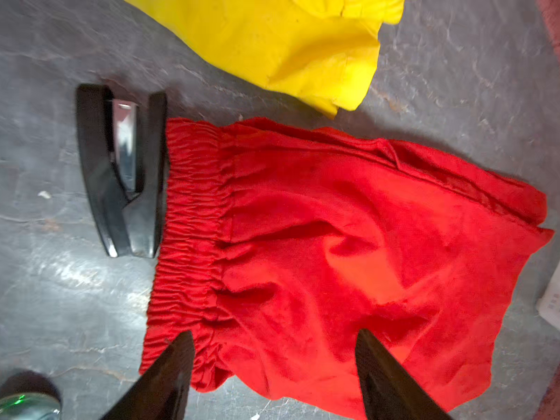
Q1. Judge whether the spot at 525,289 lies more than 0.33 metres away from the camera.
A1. yes

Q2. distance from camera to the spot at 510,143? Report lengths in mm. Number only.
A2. 349

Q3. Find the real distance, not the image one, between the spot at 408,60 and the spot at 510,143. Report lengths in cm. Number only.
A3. 22.6

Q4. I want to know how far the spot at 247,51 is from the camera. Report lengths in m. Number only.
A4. 0.171

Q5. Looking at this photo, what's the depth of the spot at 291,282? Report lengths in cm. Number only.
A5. 17.0

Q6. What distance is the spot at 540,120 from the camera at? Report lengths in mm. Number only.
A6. 370

